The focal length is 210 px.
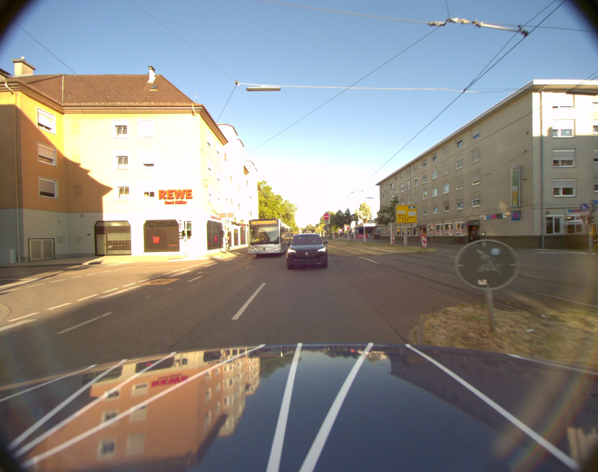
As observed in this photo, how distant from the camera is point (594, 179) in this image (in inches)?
764

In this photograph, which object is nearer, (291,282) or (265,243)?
(291,282)

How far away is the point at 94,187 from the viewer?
18.8 m

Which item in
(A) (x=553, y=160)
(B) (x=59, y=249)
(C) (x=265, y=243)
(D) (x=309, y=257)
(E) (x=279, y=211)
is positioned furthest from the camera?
(E) (x=279, y=211)

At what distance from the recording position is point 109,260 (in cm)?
1691

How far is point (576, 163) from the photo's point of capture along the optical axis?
19336mm

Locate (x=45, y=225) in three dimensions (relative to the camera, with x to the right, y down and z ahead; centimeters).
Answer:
(-2083, -108, 1717)

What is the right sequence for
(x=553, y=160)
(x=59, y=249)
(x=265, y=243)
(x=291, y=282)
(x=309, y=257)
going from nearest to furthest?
(x=291, y=282) < (x=309, y=257) < (x=265, y=243) < (x=59, y=249) < (x=553, y=160)

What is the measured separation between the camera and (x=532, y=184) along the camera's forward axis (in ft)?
63.5

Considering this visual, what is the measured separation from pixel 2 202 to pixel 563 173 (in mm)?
46812

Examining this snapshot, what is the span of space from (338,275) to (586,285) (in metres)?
6.99

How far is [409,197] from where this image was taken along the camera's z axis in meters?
40.6

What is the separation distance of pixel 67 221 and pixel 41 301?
61.3 feet

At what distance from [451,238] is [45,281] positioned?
38588mm

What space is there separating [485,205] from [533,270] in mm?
20627

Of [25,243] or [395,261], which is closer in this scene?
[395,261]

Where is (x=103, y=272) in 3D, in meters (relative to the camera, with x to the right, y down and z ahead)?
(-10.62, 1.84, 11.35)

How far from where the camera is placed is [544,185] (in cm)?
1929

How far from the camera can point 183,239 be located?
19.0 meters

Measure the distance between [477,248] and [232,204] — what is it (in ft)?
92.4

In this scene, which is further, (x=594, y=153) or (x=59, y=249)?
(x=594, y=153)

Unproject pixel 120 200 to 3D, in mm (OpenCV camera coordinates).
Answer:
(-16144, -3402, 18894)

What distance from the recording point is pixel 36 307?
18.4 feet
